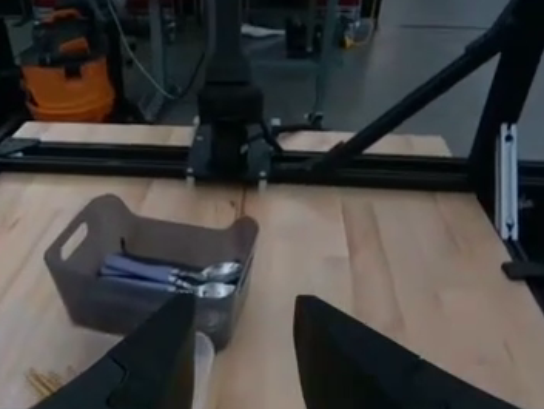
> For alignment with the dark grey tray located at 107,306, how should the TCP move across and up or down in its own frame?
left by 11.0 cm, down by 17.6 cm
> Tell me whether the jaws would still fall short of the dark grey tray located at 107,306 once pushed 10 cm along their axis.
yep
